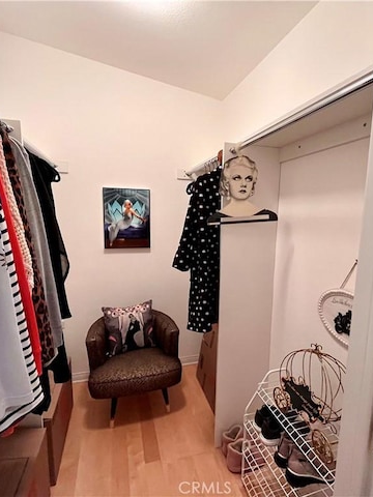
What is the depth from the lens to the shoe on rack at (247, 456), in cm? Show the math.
Edge pixels: (225, 459), (264, 460)
Actual size parallel to the image plane ≈ 22.8 cm
Size in the image = √((264 − 225)² + (460 − 459)²) = 39 px
Focal length ≈ 270 px
Distance = focal length × actual size / size in the image = 270 × 22.8 / 39 = 157.8 cm
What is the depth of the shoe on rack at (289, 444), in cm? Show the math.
Edge pixels: (304, 421), (276, 464)
Actual size parallel to the image plane ≈ 23.0 cm
Size in the image = √((304 − 276)² + (464 − 421)²) = 51 px
Distance = focal length × actual size / size in the image = 270 × 23.0 / 51 = 121.8 cm
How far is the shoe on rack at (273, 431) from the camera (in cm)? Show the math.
Edge pixels: (271, 418), (271, 446)
Actual size parallel to the image plane ≈ 13.6 cm
Size in the image = 446 − 418 = 28 px
Distance = focal length × actual size / size in the image = 270 × 13.6 / 28 = 131.1 cm
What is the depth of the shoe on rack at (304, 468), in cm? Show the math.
Edge pixels: (291, 451), (333, 482)
Actual size parallel to the image plane ≈ 21.2 cm
Size in the image = √((333 − 291)² + (482 − 451)²) = 52 px
Distance = focal length × actual size / size in the image = 270 × 21.2 / 52 = 110.1 cm
